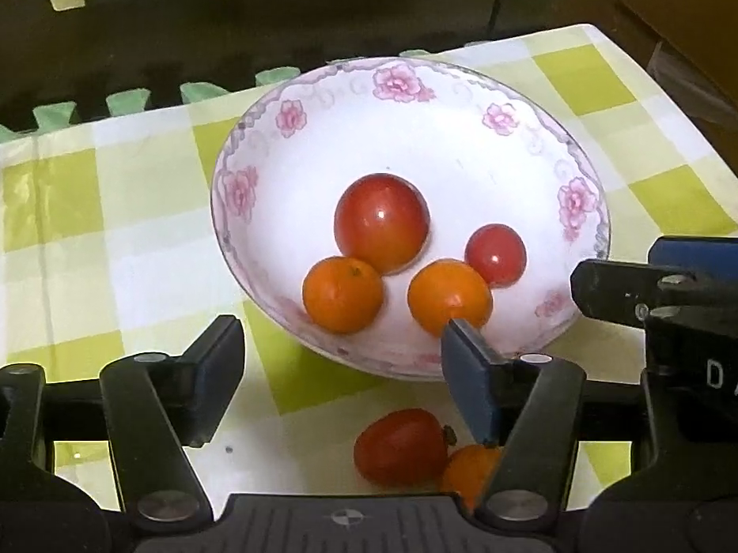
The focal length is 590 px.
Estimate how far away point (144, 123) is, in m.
0.322
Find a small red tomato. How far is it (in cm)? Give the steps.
Pixel: (495, 251)
Edge pixels: (475, 232), (520, 277)
Span in the image = √((520 - 475)² + (277 - 232)²) = 64 px
Physical span ≈ 2.9 cm
Depth = focal length · physical span / span in the image = 590 · 2.9 / 64 = 26.7 cm
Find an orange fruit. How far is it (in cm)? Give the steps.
Pixel: (341, 287)
Edge pixels: (302, 295), (383, 295)
Span in the image = 383 - 302 = 81 px
Physical span ≈ 3.2 cm
Depth = focal length · physical span / span in the image = 590 · 3.2 / 81 = 23.3 cm
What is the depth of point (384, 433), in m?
0.205
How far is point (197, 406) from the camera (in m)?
0.106
